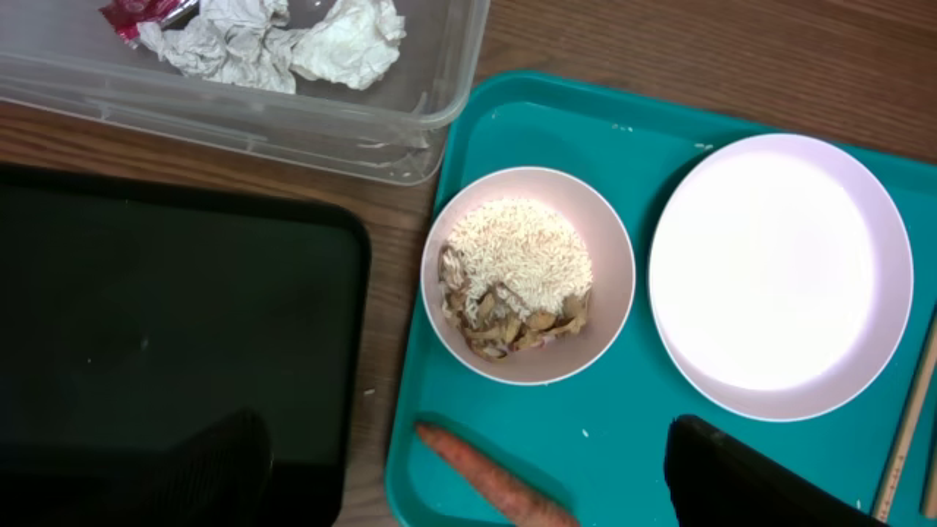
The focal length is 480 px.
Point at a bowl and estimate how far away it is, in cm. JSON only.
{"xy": [532, 366], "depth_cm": 27.6}
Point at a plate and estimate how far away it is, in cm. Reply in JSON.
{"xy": [782, 271], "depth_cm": 32.7}
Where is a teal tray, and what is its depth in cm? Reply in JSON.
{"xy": [625, 139], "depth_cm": 31.7}
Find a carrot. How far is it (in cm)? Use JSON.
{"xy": [521, 504], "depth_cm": 28.6}
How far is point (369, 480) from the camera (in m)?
0.300
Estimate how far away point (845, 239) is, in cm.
32.9
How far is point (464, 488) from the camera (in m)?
0.305
